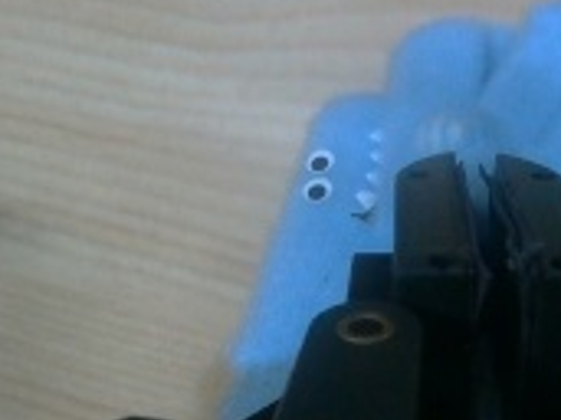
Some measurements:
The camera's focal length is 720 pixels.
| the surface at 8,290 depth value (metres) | 0.17 |
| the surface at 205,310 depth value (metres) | 0.15 |
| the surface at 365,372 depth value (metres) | 0.07 |
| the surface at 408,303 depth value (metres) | 0.08 |
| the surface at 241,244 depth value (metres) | 0.16 |
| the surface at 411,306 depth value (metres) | 0.08 |
